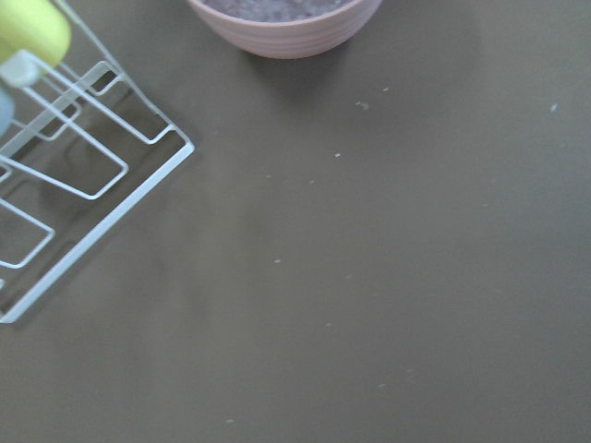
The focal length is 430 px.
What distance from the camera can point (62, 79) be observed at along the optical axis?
0.31 m

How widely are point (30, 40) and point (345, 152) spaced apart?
0.841 feet

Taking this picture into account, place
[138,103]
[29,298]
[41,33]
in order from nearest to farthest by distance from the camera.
[41,33], [29,298], [138,103]

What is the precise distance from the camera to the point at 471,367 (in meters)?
0.33

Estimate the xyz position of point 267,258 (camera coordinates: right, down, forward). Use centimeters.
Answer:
(-2.4, 2.9, 36.2)

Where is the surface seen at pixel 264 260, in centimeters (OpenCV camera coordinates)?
(-2.6, 3.1, 36.2)

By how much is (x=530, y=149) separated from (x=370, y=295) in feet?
0.62

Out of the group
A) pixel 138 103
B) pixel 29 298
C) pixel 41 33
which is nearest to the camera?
pixel 41 33

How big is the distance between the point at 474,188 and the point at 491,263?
0.06 meters

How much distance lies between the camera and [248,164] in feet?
1.27

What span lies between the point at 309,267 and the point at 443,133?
6.58 inches

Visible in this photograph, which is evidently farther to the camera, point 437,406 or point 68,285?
point 68,285

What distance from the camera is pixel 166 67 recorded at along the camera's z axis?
41.9 centimetres

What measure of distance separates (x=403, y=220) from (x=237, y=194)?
14.4cm

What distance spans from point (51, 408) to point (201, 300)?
14.7 centimetres

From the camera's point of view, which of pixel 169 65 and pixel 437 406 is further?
pixel 169 65

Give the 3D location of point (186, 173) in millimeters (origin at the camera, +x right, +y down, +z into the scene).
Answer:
(-98, -46, 388)

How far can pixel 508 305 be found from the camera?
13.26 inches

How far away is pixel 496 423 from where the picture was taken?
0.32 metres

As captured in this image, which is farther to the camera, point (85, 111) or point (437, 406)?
point (85, 111)

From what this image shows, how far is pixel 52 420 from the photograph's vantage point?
343 mm

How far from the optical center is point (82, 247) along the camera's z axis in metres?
0.38

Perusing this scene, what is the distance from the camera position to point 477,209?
35.8 centimetres
